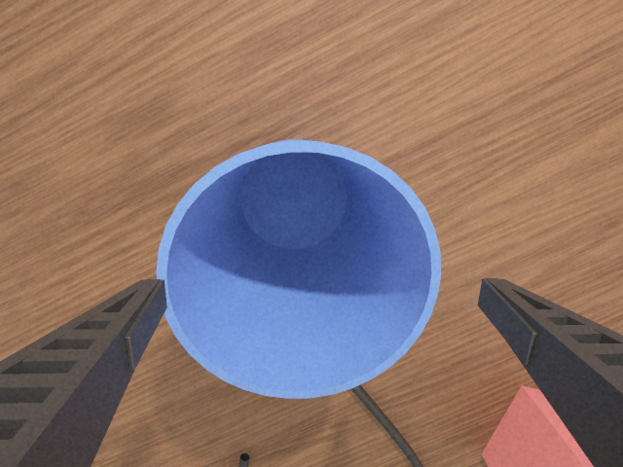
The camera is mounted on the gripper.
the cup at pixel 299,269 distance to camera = 21.2 cm
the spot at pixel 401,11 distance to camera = 19.8 cm
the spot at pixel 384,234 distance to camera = 17.0 cm
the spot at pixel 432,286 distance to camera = 13.4 cm
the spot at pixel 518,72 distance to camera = 21.0 cm
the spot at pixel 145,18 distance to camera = 19.2 cm
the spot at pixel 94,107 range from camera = 20.4 cm
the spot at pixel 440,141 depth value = 21.9 cm
